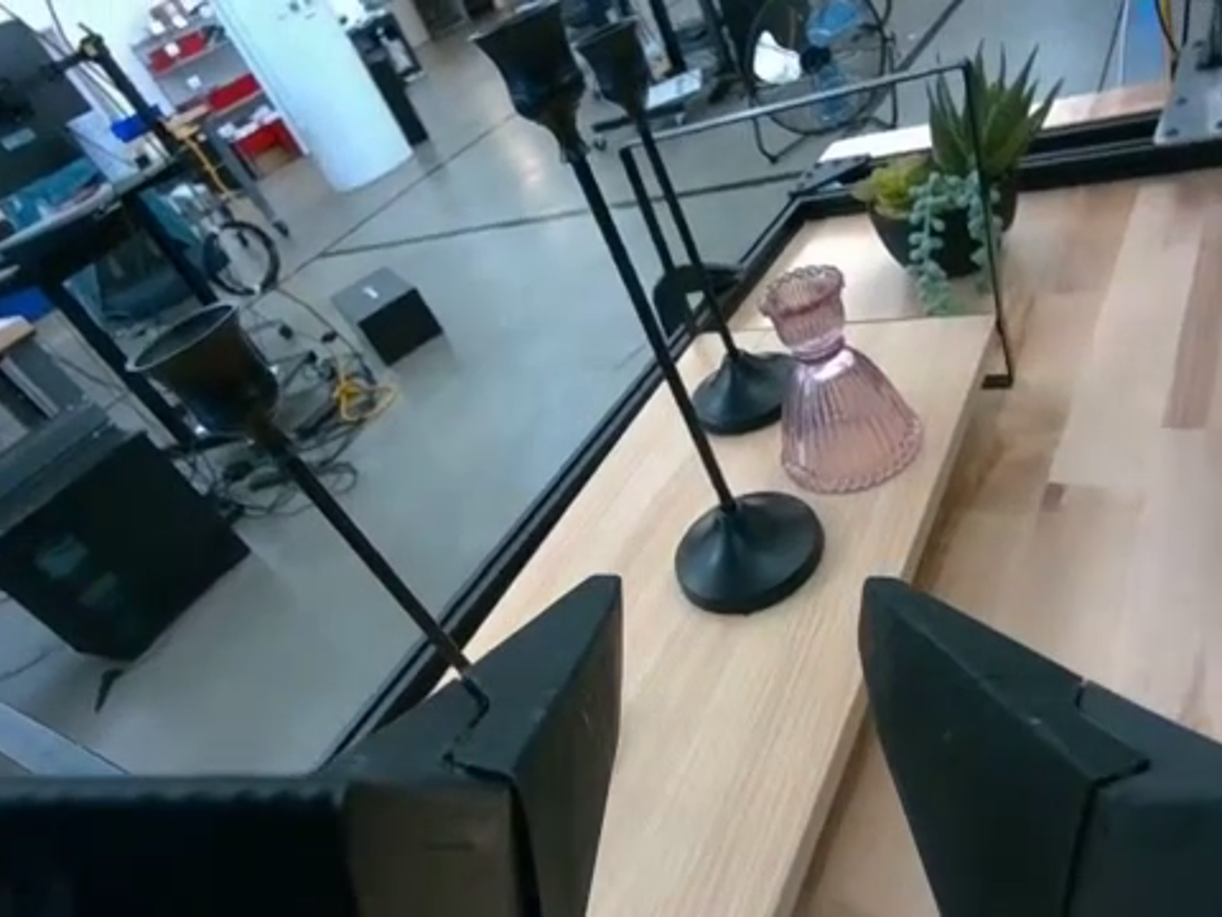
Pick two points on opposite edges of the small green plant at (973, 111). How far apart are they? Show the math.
Real size ≈ 7.3 cm
Opposite edges: (929, 110), (1044, 115)
Size in pixels = sqrt((1044 - 929)^2 + (115 - 110)^2) = 115 px
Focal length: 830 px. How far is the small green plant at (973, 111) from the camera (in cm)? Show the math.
Distance from the camera = focal length * real size / size in pixels = 830 * 7.3 / 115 = 52.7 cm
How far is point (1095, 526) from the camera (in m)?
0.372
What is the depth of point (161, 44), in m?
4.178
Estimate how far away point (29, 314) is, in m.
3.031
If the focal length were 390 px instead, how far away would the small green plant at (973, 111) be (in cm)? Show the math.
Distance from the camera = focal length * real size / size in pixels = 390 * 7.3 / 115 = 24.8 cm
